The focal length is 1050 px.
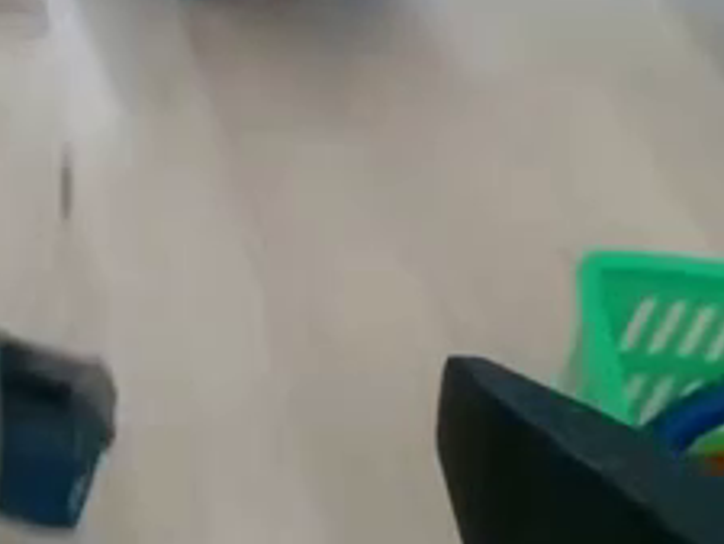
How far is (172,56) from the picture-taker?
351 mm

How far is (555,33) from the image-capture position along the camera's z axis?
0.40m

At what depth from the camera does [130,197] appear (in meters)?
0.31

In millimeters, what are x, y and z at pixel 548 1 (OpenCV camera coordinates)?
(68, -103, 415)

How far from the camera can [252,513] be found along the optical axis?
0.838 ft

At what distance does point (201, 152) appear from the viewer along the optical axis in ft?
1.07

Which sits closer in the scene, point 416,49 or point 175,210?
point 175,210

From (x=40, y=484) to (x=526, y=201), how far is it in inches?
8.45

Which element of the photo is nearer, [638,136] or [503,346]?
[503,346]

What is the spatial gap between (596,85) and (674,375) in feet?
0.47

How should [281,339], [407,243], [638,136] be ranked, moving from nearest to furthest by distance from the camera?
[281,339] < [407,243] < [638,136]

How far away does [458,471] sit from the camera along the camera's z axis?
0.11 metres

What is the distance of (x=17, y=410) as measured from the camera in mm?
161

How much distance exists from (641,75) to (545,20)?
40 mm

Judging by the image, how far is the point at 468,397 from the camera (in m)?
0.11

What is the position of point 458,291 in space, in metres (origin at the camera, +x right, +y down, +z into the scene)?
(0.026, 0.005, 0.315)

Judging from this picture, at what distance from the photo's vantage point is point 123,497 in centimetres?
25.0

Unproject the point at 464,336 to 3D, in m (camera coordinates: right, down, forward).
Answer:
(0.027, 0.018, 0.305)

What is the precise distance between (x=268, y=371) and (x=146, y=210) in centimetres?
6.4

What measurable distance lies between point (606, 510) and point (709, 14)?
380 millimetres

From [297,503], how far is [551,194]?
14.1 centimetres

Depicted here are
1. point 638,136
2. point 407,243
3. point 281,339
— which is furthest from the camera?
point 638,136
